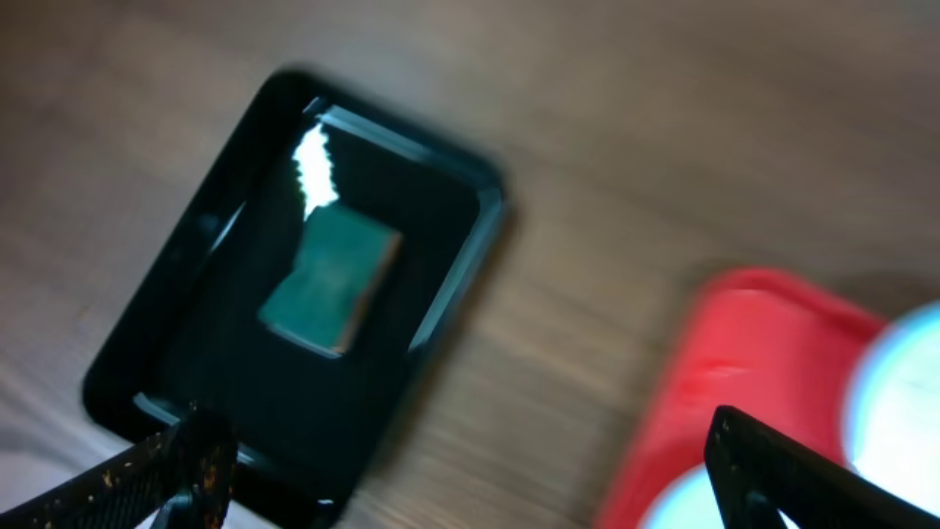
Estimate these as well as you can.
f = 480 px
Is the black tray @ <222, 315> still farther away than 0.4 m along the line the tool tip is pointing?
No

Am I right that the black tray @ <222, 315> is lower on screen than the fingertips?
No

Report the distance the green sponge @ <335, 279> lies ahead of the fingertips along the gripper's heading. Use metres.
0.213 m

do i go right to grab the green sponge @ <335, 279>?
No

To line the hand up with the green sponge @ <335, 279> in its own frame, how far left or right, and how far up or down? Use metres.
Left 0.091 m, then down 0.078 m

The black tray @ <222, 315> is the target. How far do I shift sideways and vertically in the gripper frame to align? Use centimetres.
Left 18.0 cm, then down 11.2 cm

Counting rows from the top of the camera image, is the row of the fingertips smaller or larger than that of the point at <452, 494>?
Smaller

